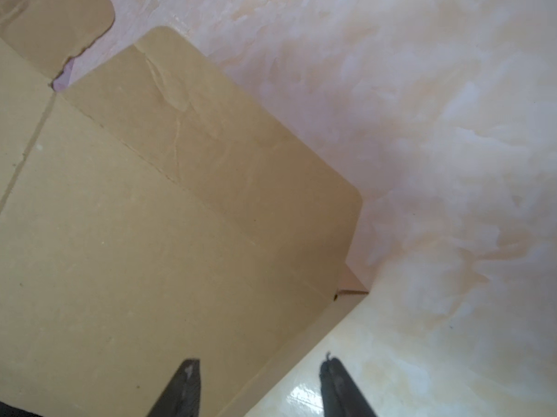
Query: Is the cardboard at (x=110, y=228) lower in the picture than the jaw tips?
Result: No.
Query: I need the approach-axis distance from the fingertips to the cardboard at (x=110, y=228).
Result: Approx. 5.4 centimetres.
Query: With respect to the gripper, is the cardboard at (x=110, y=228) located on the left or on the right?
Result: Easy: left.
